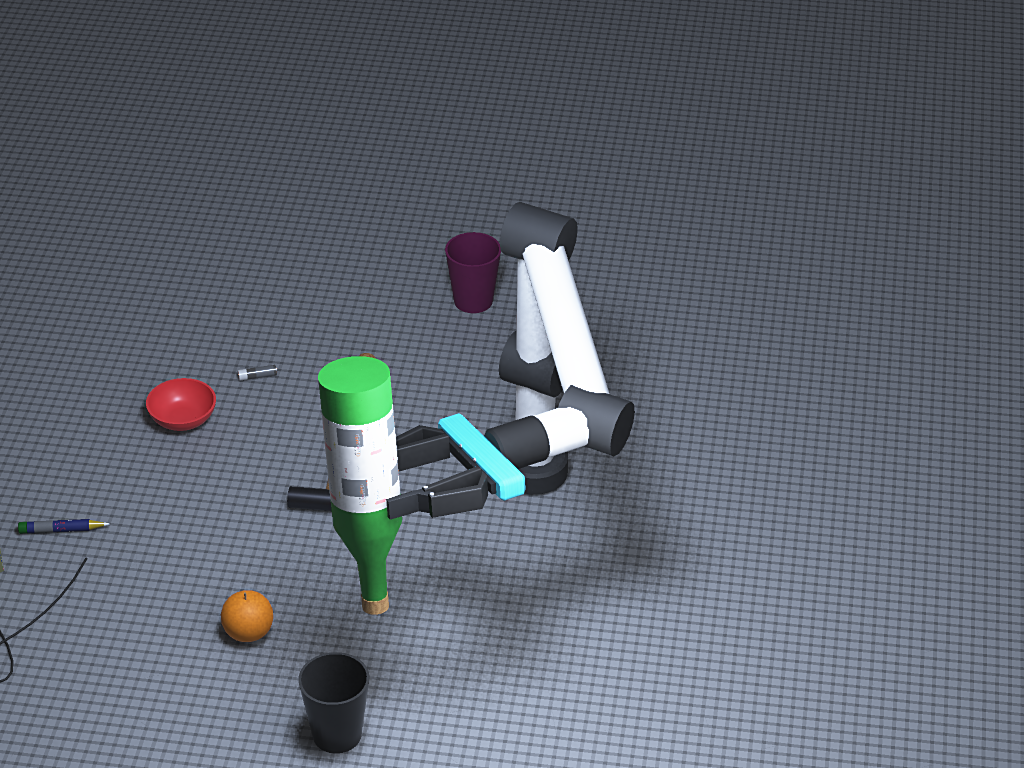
the marker at column 59, row 526 depth (from camera): 317 centimetres
real distance the battery at column 257, row 372 to pixel column 700, row 166: 78 centimetres
farther target (the battery at column 257, row 372, the cup at column 335, row 699): the battery
